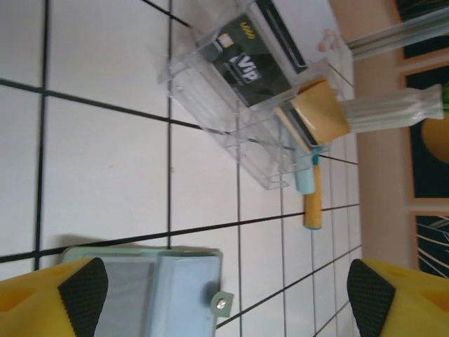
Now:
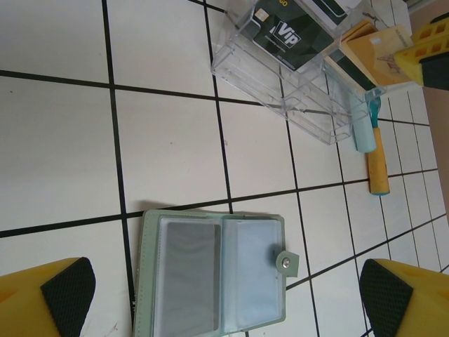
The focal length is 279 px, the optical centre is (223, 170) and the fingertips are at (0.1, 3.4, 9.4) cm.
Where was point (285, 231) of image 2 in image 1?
[223, 267]
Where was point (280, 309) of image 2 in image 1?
out of view
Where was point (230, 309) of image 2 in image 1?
out of view
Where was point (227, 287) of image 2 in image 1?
[154, 332]
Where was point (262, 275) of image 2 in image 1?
[193, 317]
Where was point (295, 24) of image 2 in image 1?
[257, 60]
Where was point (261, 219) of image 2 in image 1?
[200, 256]
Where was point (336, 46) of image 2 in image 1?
[292, 94]
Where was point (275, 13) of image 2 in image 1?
[239, 43]
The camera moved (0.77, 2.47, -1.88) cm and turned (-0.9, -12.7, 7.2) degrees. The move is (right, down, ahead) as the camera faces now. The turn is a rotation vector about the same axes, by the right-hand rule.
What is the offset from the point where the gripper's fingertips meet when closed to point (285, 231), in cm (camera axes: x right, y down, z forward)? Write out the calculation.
In image 1: (223, 267)
Lens distortion: small
Without the rotation = (223, 267) rotated by (0.9, 12.7, -7.2) degrees = (298, 260)
Disparity in y = 260 - 231 = 29 px
Pixels from centre = 260 - 170 = 90 px
Depth = (focal length · move down - pixels from centre · move ahead) / disparity = (279 · 2.47 - 90 · (-1.88)) / 29 = (689.13 - (-169.2)) / 29 = 858.33 / 29 = 29.6 cm
Right of the camera = (x - centre x) · depth / focal length = (285 - 223) · 29.6 / 279 = 6.6 cm
Down from the camera = (y - centre y) · depth / focal length = (231 - 170) · 29.6 / 279 = 6.5 cm
From the fingertips = (right, down, depth) - fingertips = (6.6, 6.5, 29.6) - (0.1, 3.4, 9.4) = (6.5, 3.1, 20.2) cm
Would closing now pinch that exact spot? no
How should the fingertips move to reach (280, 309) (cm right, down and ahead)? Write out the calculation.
In image 1: out of view, so can't triangulate
Depth ≈ 27.2 cm
Right of the camera ≈ 5.6 cm
Down from the camera ≈ 13.8 cm
From the fingertips = (right, down, depth) - fingertips = (5.6, 13.8, 27.2) - (0.1, 3.4, 9.4) = (5.5, 10.4, 17.8) cm
Would closing now pinch that exact spot? no
